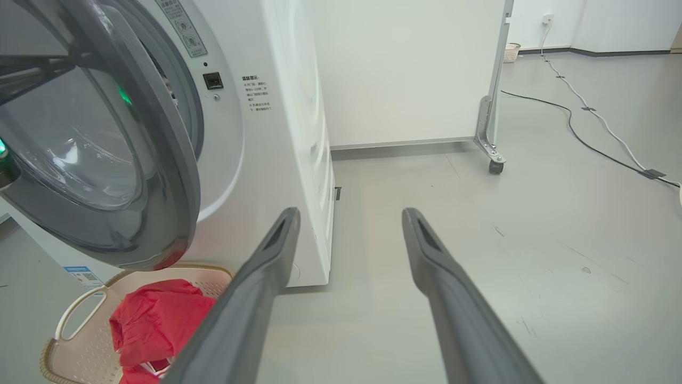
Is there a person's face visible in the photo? No, none is visible.
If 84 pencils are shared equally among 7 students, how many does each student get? Each student gets 12 pencils.
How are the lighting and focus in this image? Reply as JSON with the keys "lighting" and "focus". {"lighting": "bright and even", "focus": "slightly soft"}
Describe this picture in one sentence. A two-fingered gripper points toward a grey floor beside a white front-loading washing machine with its door open, with a basket holding red fabric below it.
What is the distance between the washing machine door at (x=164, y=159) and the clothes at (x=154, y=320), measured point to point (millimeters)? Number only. 277
